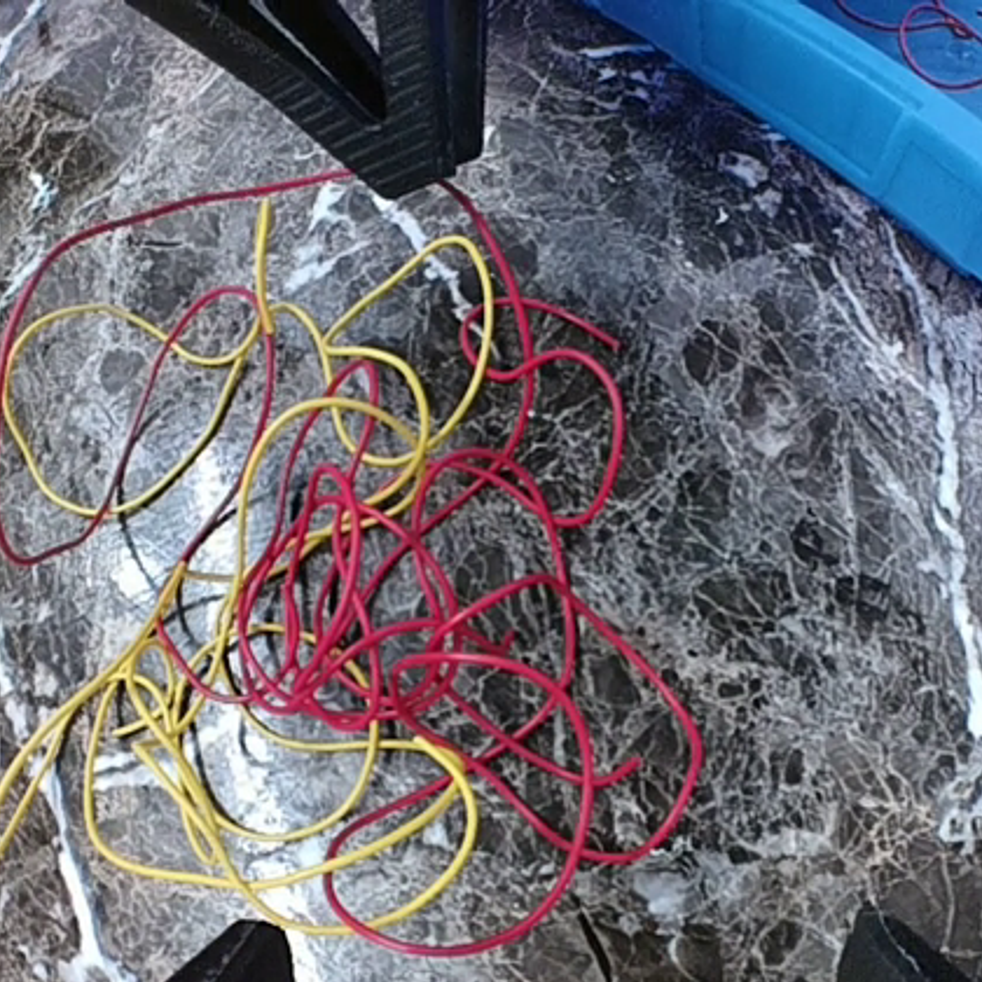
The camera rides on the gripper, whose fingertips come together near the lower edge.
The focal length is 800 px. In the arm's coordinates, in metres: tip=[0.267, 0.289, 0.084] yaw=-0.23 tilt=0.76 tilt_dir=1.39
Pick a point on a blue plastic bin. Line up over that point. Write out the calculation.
Blue plastic bin: at (971, 169)
Spot straight below the gripper: (582, 907)
Gap right in the picture ≈ 0.093 m
Gap up in the picture ≈ 0.153 m
Picture right, in the arm's axes = (cos(yaw), sin(yaw)) = (cos(-0.23), sin(-0.23)) = (0.974, -0.228)
Picture up, in the arm's axes = (-sin(yaw), cos(yaw)) = (0.228, 0.974)
Move = gap right · picture right + gap up · picture up = 0.093 · (0.974, -0.228) + 0.153 · (0.228, 0.974) = (0.125, 0.128) m
New position = tip + move = (0.267, 0.289) + (0.125, 0.128) = (0.392, 0.417) m
Length of the move = √(0.125² + 0.128²) = 0.179 m
Lined up before moving (within 0.02 m)? 0.179 ≥ 0.02, so no
